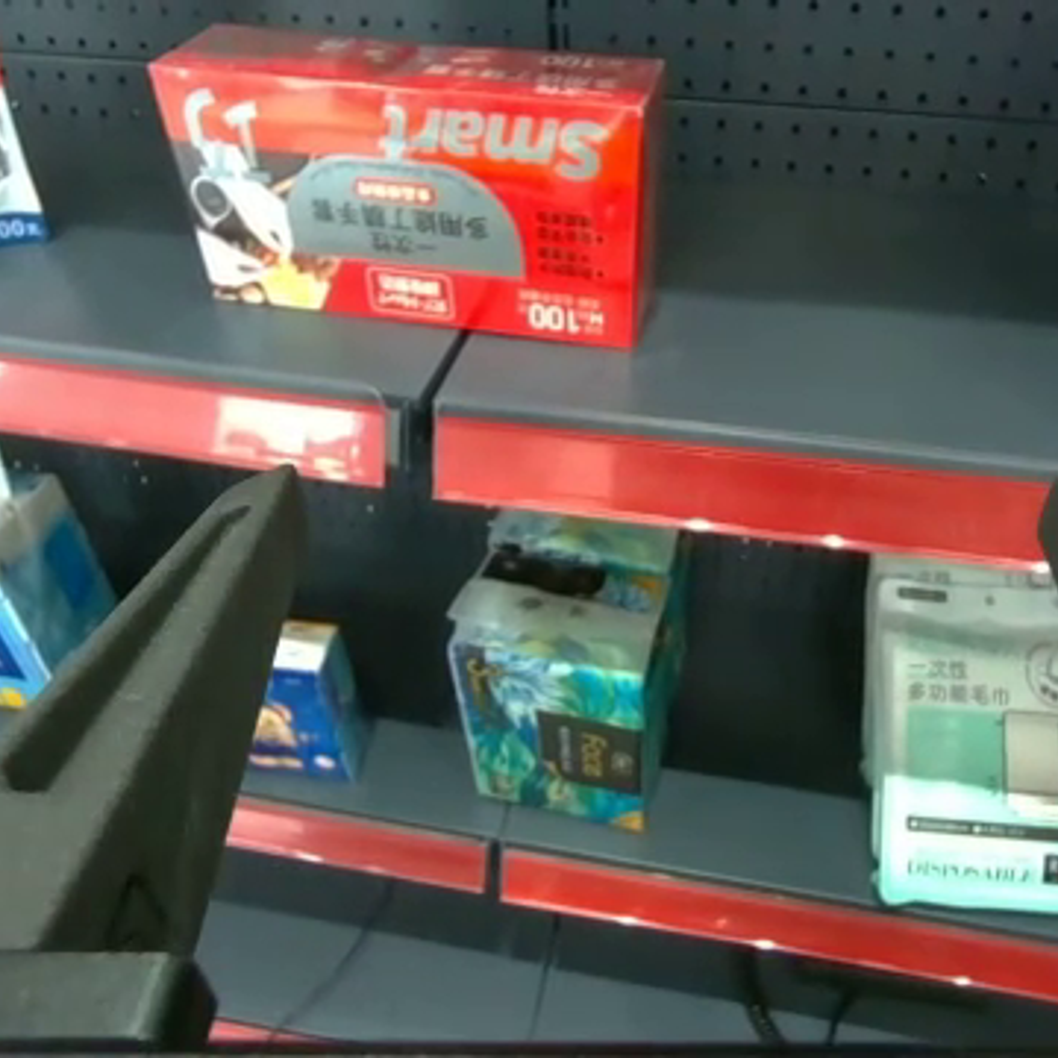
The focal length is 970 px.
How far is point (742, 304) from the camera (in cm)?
52.5
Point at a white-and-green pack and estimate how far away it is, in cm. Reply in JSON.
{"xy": [991, 739], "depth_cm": 68.9}
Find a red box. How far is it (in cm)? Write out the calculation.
Pixel: (421, 180)
Endpoints: (181, 167), (650, 205)
Size in pixels = sqrt((650 - 181)^2 + (205 - 167)^2) = 471 px
Real size: about 22.9 cm
Distance from the camera = focal length * real size / size in pixels = 970 * 22.9 / 471 = 47.2 cm
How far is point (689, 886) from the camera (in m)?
0.69
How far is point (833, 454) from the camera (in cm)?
43.0
